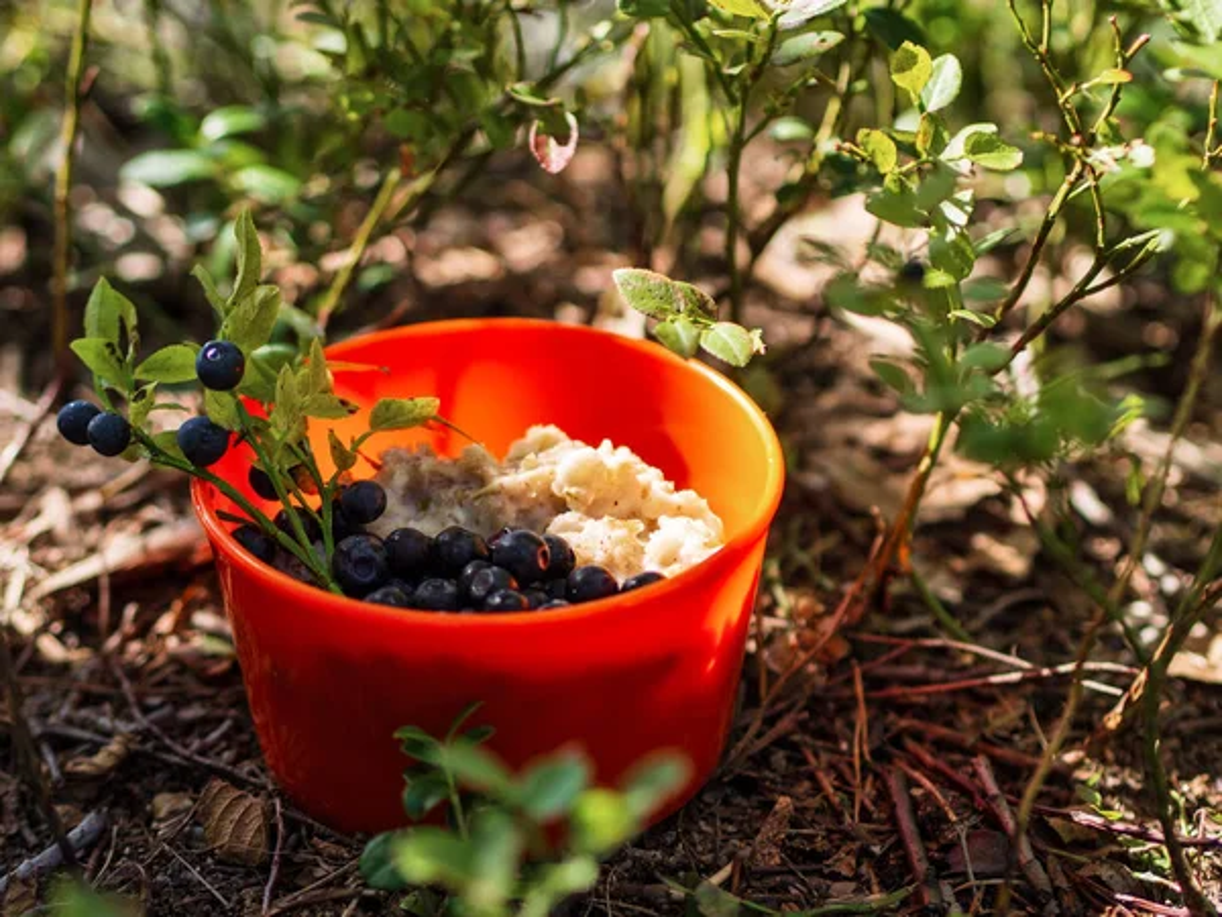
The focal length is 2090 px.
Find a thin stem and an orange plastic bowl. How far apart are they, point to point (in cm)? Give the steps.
Thin stem: at (357, 247), depth ≈ 50.8 cm
Orange plastic bowl: at (514, 655), depth ≈ 36.9 cm
Offset in the image plane ≈ 9.7 cm
Depth offset = 50.8 - 36.9 = 13.9 cm
Distance = sqrt(offset in the image plane^2 + depth offset^2) = sqrt(9.7^2 + 13.9^2) = 16.9 cm
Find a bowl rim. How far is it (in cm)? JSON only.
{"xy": [514, 616], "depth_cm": 36.6}
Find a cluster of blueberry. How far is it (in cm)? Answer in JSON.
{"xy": [442, 563], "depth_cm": 41.2}
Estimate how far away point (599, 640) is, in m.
0.374
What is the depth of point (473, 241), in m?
0.627
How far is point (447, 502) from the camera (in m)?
0.429
